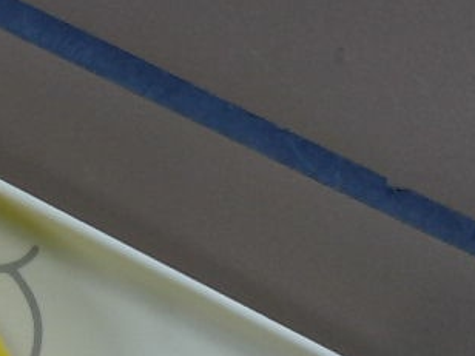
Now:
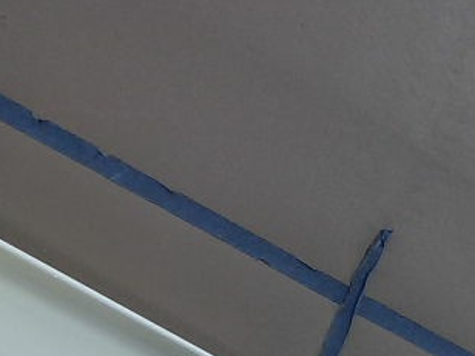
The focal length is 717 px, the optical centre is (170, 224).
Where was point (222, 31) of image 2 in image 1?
out of view
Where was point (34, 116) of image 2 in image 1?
[390, 185]
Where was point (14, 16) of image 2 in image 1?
[355, 47]
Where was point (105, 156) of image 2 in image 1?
out of view
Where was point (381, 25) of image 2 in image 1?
out of view
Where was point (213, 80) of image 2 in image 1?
out of view
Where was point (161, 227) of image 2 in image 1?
out of view
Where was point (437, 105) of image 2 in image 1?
out of view
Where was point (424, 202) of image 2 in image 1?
out of view
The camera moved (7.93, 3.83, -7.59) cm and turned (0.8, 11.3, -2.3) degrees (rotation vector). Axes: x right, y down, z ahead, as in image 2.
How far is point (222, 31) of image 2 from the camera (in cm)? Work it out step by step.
Same point in image 1: out of view, so can't triangulate
Depth by eye ~ 32.6 cm
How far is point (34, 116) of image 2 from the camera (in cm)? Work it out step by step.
Same point in image 1: (390, 185)
Lens distortion: small
Corrected for the turn = (390, 185) rotated by (-0.8, -11.3, 2.3) degrees = (243, 202)
Shift in x = 243 - 34 = 209 px
Pixels from centre = 243 - 170 = 73 px
Depth = (focal length * move right - pixels from centre * move ahead) / shift = (717 * 7.93 - 73 * (-7.59)) / 209 = (5685.81 - (-554.07)) / 209 = 6239.88 / 209 = 29.9 cm
